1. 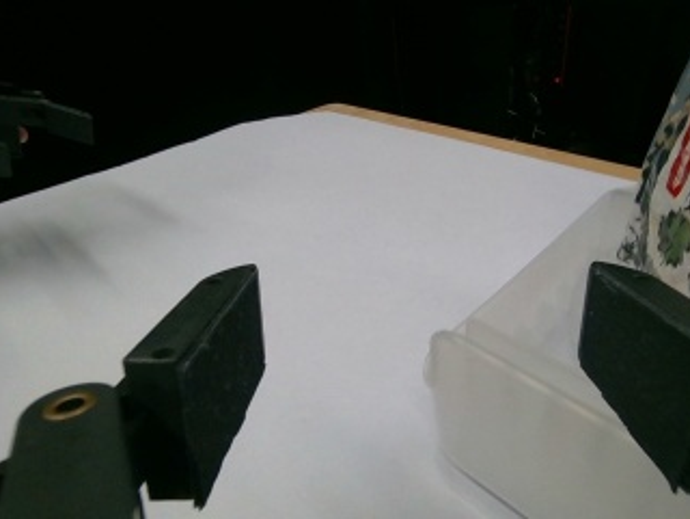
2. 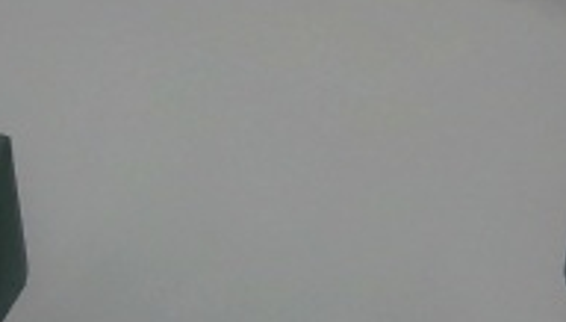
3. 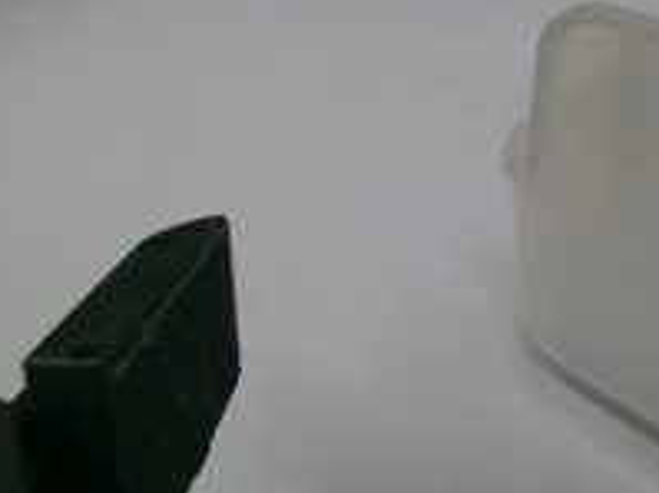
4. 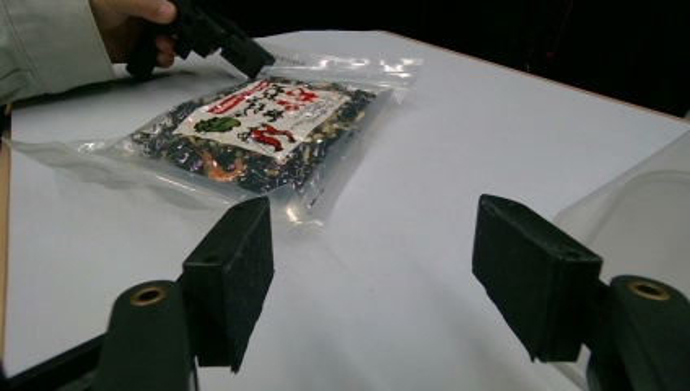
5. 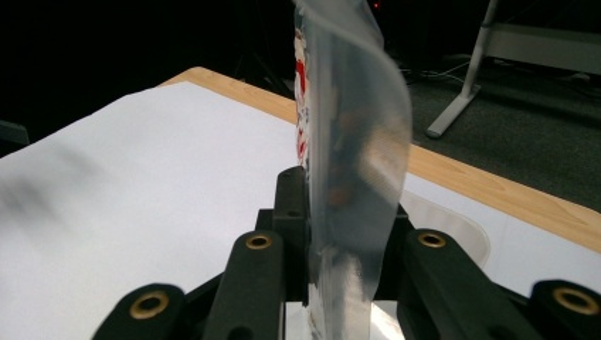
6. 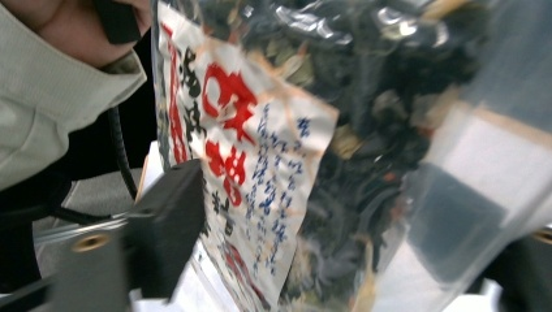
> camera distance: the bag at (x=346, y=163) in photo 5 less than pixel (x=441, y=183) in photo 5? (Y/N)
Y
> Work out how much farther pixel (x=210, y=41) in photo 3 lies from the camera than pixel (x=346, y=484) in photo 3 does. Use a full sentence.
Relative to pixel (x=346, y=484) in photo 3, pixel (x=210, y=41) in photo 3 is further back by 6.6 inches.
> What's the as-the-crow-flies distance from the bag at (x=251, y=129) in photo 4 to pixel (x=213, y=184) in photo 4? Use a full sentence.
Measured point to point, the bag at (x=251, y=129) in photo 4 and pixel (x=213, y=184) in photo 4 are 2.3 inches apart.
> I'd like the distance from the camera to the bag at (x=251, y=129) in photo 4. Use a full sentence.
Relative to the camera, the bag at (x=251, y=129) in photo 4 sits at a depth of 10.4 inches.
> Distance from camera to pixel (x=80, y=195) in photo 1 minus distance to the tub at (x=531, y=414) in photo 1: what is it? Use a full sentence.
Relative to the tub at (x=531, y=414) in photo 1, pixel (x=80, y=195) in photo 1 is further back by 15.0 inches.
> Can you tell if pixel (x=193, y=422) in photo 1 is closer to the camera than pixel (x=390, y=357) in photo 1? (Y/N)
Y
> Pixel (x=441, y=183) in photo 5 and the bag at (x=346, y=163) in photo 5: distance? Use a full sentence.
A string stretched from pixel (x=441, y=183) in photo 5 to the bag at (x=346, y=163) in photo 5 would measure 14.9 inches.
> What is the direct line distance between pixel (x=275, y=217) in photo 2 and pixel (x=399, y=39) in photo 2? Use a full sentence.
In the real scene, pixel (x=275, y=217) in photo 2 and pixel (x=399, y=39) in photo 2 are separated by 5.7 inches, point to point.
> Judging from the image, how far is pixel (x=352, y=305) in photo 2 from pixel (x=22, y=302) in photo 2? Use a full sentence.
Going straight from pixel (x=352, y=305) in photo 2 to pixel (x=22, y=302) in photo 2 covers 3.7 inches.
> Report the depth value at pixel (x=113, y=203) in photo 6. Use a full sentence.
The z-distance from the camera to pixel (x=113, y=203) in photo 6 is 55.1 inches.
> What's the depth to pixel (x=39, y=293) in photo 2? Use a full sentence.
The depth of pixel (x=39, y=293) in photo 2 is 6.9 inches.
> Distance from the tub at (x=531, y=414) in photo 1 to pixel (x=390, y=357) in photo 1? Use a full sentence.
Between pixel (x=390, y=357) in photo 1 and the tub at (x=531, y=414) in photo 1, the distance is 5.1 inches.
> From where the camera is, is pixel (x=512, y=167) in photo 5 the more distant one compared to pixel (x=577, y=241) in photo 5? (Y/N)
Y
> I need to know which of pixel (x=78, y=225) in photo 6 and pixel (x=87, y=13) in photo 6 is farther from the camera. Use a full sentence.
Of the two, pixel (x=78, y=225) in photo 6 and pixel (x=87, y=13) in photo 6, the farther is pixel (x=78, y=225) in photo 6.
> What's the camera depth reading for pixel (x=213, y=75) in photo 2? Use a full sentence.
The z-distance from the camera to pixel (x=213, y=75) in photo 2 is 10.8 inches.
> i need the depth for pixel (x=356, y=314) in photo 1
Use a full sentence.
Pixel (x=356, y=314) in photo 1 appears at a camera distance of 12.3 inches.
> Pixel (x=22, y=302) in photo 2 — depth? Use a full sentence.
The distance from the camera to pixel (x=22, y=302) in photo 2 is 6.8 inches.
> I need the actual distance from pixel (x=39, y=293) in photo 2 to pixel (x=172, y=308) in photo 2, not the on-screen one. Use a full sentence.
The segment joining pixel (x=39, y=293) in photo 2 and pixel (x=172, y=308) in photo 2 has a length of 1.5 inches.
